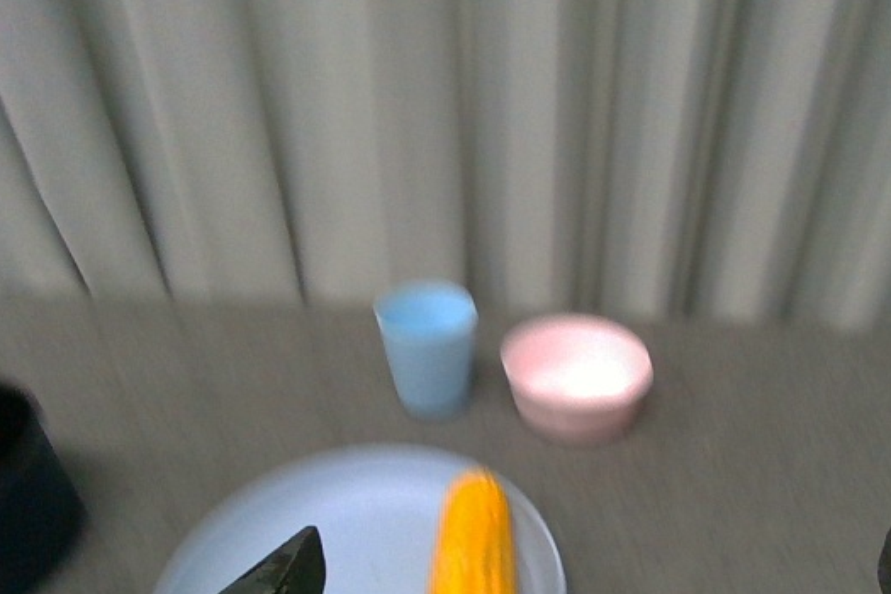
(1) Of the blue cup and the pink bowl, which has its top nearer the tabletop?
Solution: pink bowl
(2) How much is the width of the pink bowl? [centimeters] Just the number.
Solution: 12.0
